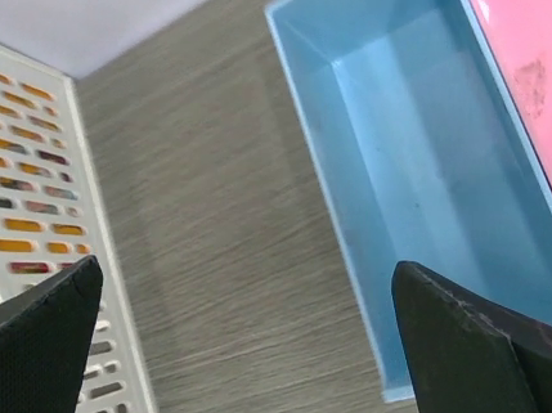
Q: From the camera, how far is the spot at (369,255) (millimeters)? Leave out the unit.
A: 217
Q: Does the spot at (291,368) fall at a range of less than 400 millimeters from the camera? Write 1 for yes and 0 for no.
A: 1
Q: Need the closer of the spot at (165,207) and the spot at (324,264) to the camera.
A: spot at (324,264)
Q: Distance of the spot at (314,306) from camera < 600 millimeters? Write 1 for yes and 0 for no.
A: 1
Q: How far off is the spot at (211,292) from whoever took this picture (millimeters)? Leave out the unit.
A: 296
